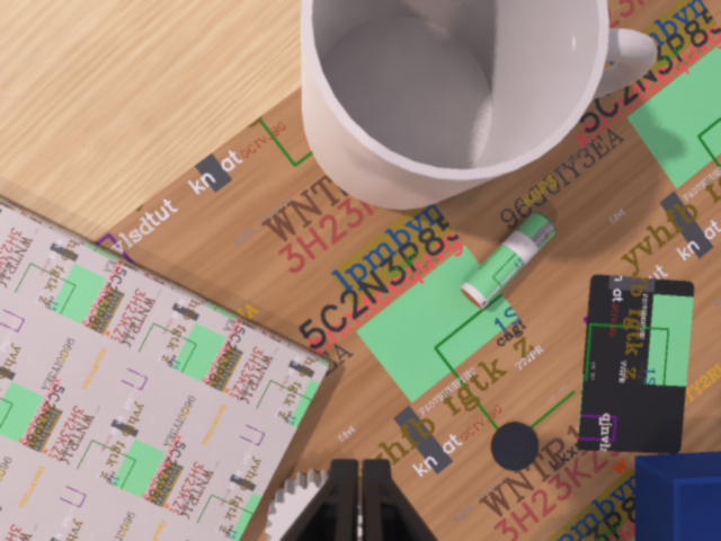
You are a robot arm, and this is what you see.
The straight-line distance between the card seen at (635, 364) and the battery seen at (508, 259) is 88 millimeters.
The straight-line distance between the coin seen at (514, 446) and the mug seen at (452, 88) is 171 millimeters.
The straight-line distance between point (660, 38) and point (154, 54) is 239 millimeters.
The straight-line distance between point (643, 484) and point (237, 320) is 208 millimeters.
The straight-line distance between point (207, 372) and point (130, 471) is 53 millimeters.
The camera sees the coin seen at (514, 446) at a depth of 260 millimeters.
From the lens, point (643, 484) is about 261 millimeters away.
